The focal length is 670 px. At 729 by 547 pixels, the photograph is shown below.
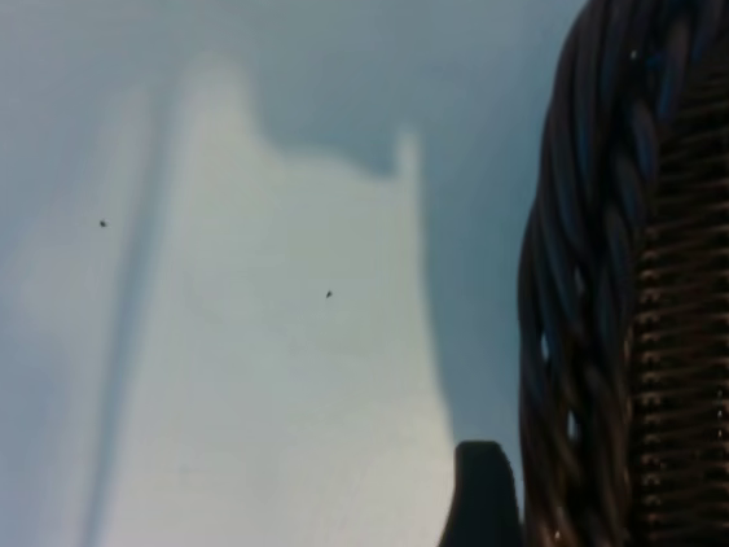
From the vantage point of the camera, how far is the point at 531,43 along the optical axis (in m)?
0.186

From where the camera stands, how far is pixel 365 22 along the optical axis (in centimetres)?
18.7

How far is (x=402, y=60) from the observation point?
18.8 cm

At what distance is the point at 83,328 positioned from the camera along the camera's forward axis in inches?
7.93

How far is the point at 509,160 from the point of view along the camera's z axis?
192mm

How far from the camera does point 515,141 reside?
0.191 m

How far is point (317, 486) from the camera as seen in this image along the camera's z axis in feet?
0.683

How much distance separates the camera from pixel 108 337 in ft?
0.661
